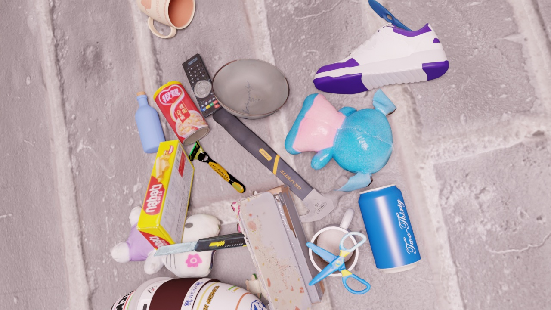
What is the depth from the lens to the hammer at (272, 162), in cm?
78.8
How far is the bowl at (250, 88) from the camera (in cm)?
78.7
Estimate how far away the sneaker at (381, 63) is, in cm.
74.4
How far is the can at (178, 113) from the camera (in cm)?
81.5
